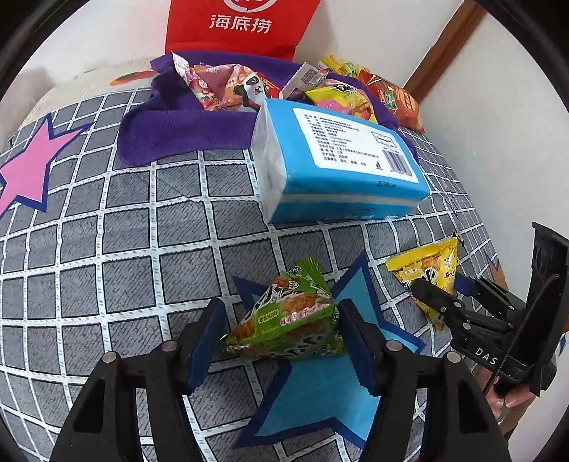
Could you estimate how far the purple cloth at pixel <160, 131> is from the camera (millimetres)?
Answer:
Its depth is about 138 millimetres.
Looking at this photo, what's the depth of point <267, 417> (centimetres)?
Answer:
That's 9.9 centimetres.
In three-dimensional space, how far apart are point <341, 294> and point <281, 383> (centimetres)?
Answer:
About 7.9 centimetres apart.
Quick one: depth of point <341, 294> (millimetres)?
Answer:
157 millimetres.
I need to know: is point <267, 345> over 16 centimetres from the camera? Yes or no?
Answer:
no
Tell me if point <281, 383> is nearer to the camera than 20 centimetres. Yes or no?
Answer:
yes
